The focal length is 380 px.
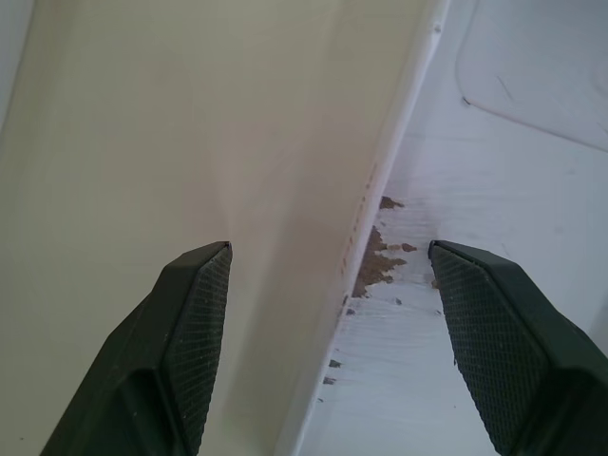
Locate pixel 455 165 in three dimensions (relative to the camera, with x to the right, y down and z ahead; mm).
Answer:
(44, -17, 105)

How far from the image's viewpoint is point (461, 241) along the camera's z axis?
10.8cm

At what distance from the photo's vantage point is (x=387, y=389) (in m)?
0.12

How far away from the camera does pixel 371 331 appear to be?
0.368 ft

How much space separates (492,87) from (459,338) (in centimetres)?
6.9

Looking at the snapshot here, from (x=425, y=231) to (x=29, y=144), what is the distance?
0.12 metres

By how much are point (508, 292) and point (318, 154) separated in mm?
62

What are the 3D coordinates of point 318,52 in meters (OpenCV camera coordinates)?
(0.006, -0.050, 0.107)

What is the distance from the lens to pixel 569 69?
0.342 ft

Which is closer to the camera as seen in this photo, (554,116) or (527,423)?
(527,423)

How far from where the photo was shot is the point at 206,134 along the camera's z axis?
0.11 metres

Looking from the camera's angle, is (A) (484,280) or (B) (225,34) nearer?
(A) (484,280)

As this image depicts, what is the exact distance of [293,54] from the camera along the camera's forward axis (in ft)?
0.35

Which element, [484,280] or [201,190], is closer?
[484,280]

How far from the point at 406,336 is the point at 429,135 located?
0.194ft

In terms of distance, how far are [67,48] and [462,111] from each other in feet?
0.37

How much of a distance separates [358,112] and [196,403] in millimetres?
84

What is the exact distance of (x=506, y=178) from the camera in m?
0.11

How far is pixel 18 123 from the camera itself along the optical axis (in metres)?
0.11

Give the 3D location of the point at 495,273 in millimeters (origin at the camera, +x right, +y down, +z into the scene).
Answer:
(39, 9, 74)

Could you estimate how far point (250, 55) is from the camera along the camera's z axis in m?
0.11
